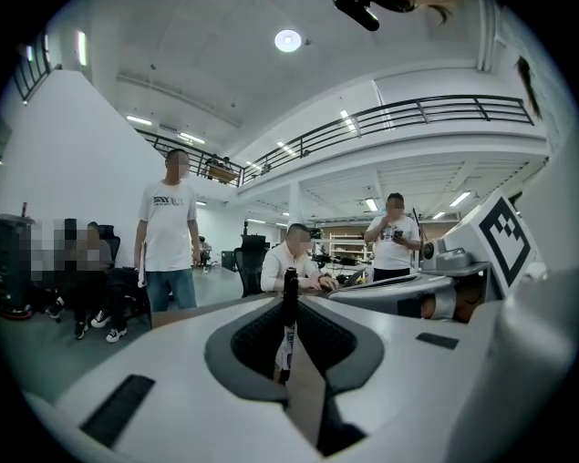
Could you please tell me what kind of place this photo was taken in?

It was taken indoors, in a large, bright workspace with white walls and a railed upper level.

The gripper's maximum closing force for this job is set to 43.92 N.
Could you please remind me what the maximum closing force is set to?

The maximum closing force is set to 43.92 N.

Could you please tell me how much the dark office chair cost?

Sorry, the photo can't show its price.

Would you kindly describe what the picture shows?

A wide-angle view past pale gripper parts shows two people standing and one seated at a table, with more seating and equipment around a large room.

Based on this photo, what's the distance between the spot at (222, 117) and the point at (290, 313)?

roughly 6.51 metres

Out of the spot at (238, 123) and the point at (290, 313), which one is the farther away?

the spot at (238, 123)

